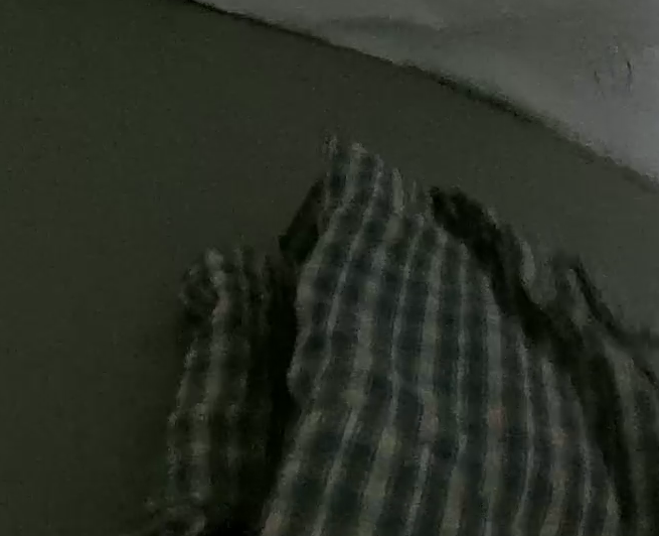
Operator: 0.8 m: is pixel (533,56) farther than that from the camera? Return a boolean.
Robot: False
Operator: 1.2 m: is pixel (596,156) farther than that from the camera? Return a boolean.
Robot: False
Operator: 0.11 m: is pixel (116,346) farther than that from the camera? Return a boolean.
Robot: True
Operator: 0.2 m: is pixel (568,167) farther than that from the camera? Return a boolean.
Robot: True
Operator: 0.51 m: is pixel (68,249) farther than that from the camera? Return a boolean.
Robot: False
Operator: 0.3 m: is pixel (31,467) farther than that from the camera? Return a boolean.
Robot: False
